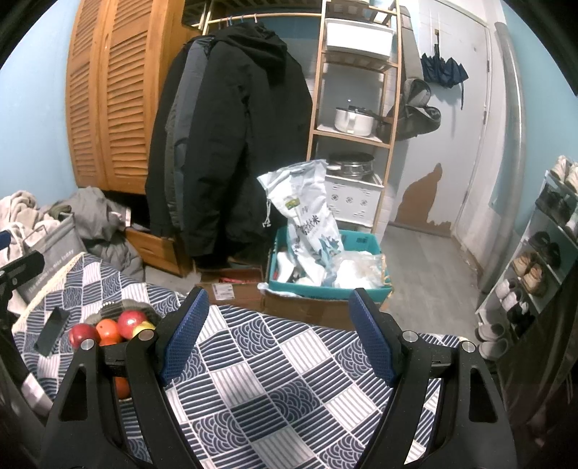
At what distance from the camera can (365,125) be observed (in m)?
0.69

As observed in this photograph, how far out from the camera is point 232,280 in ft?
2.78

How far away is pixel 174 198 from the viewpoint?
0.65 meters

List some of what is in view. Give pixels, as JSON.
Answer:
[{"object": "black phone-like slab", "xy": [51, 330]}, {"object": "shoe rack", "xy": [542, 253]}]

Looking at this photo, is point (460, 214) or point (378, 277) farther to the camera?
point (460, 214)

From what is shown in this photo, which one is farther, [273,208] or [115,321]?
[273,208]

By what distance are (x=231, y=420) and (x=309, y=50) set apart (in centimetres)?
127.6

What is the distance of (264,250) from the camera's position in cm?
75.2

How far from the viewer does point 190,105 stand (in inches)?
20.56

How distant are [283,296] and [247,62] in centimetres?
68.3

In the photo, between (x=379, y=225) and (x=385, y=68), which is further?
(x=379, y=225)

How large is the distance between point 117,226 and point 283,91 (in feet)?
3.01

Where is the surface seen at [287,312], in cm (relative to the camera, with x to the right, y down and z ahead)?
(2.2, 23.7, 63.6)

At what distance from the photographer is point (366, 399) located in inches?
12.02

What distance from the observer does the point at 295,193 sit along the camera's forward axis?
58.5 centimetres

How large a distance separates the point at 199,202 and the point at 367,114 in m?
0.65

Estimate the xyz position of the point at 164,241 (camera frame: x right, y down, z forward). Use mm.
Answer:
(-503, 34, 885)

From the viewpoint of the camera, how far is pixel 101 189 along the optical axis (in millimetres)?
837
